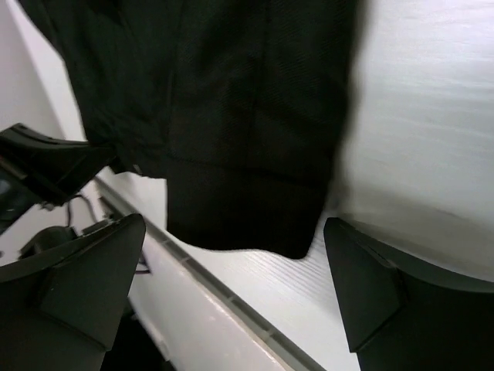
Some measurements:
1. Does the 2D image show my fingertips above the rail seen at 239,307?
Yes.
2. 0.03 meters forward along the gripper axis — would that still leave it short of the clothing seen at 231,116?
No.
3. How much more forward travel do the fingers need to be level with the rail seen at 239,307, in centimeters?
2.1 centimeters.
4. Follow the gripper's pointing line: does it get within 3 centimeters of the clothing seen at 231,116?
No.
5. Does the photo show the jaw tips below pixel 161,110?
Yes.
